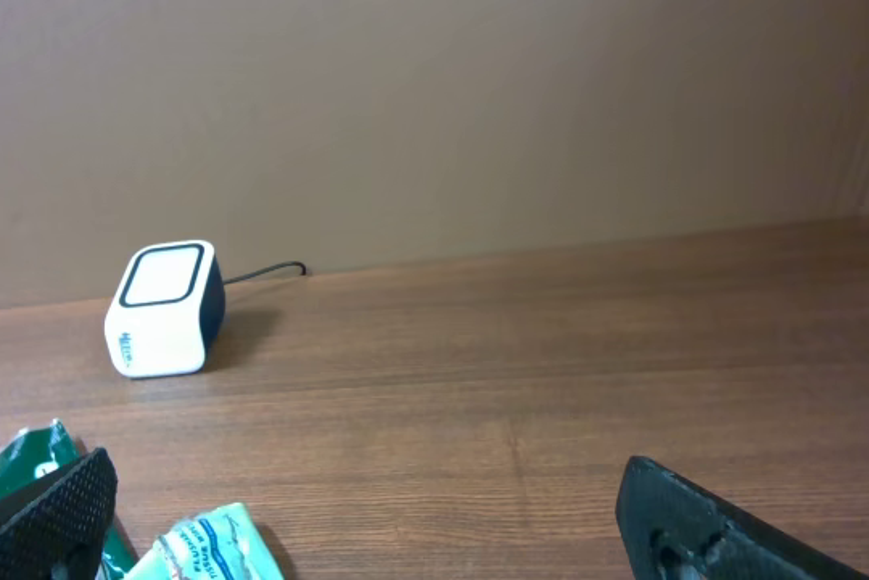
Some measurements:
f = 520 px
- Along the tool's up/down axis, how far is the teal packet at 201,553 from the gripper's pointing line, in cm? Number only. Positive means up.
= -15.0
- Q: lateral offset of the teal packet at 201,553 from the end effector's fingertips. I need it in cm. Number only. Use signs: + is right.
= -8.0
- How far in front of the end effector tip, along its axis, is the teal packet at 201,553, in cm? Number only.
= 10.3
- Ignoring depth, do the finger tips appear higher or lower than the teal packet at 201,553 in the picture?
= higher
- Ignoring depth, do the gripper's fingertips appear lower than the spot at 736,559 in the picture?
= no
